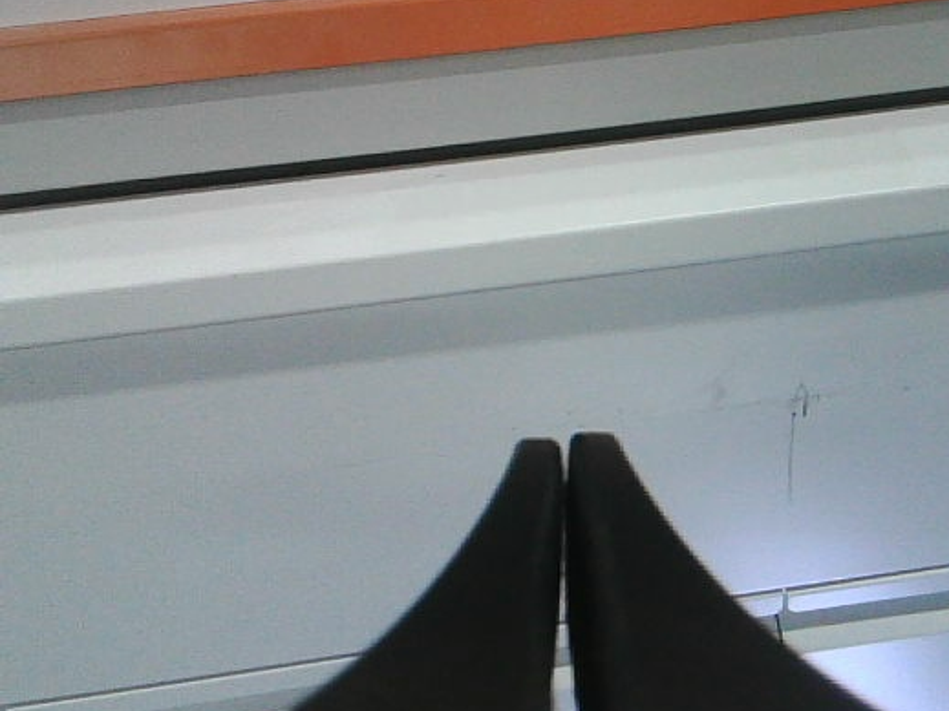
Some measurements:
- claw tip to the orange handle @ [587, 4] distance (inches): 9.2
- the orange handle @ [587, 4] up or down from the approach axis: up
